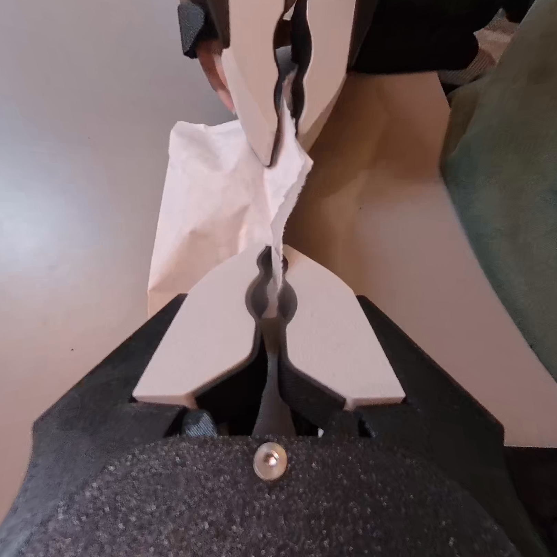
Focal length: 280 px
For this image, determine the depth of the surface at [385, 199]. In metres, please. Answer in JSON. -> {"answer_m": 0.206}
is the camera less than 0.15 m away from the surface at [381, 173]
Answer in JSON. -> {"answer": false}
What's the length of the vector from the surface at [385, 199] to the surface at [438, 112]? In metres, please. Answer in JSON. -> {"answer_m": 0.121}
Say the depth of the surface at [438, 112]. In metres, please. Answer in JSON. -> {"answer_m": 0.249}
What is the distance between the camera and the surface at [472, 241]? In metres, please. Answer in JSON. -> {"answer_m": 0.204}
